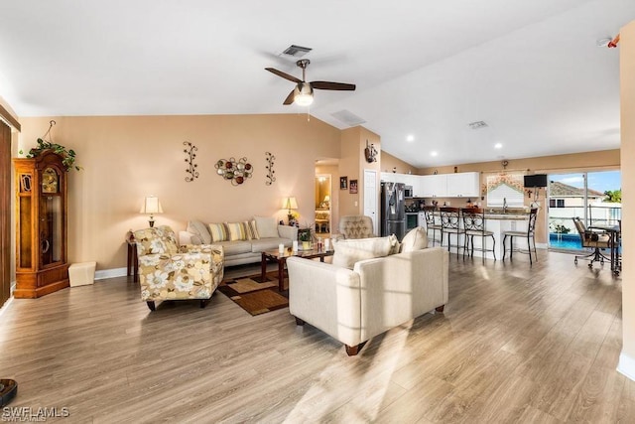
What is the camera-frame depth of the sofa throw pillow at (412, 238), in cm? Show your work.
Edges: (400, 243), (428, 243)
True size parallel to the image plane ≈ 29.3 cm
Size in pixels = 428 − 400 = 28 px
Focal length ≈ 300 px
Depth = focal length × true size / size in pixels = 300 × 29.3 / 28 = 313.9 cm
